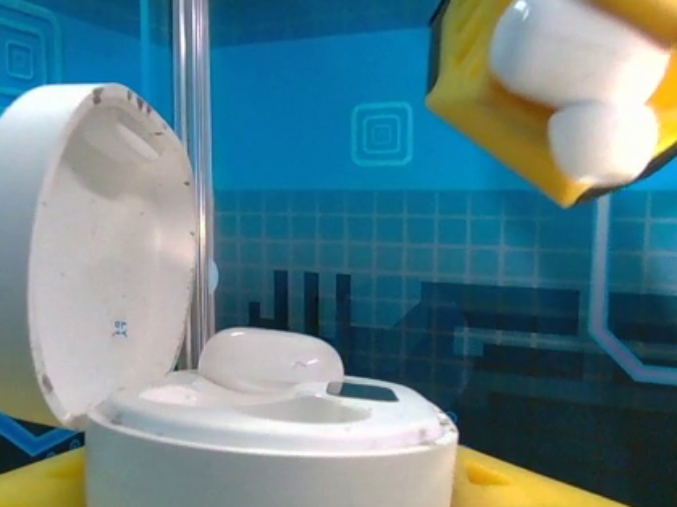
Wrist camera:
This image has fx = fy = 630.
pixel (605, 157) or pixel (469, 5) in front = pixel (605, 157)
far object pixel (417, 428) vs pixel (571, 238) = pixel (571, 238)
3D distance between pixel (353, 488) and pixel (571, 238) (millimetres) = 714
foreground pick, pixel (304, 218) vs pixel (634, 131) = pixel (634, 131)
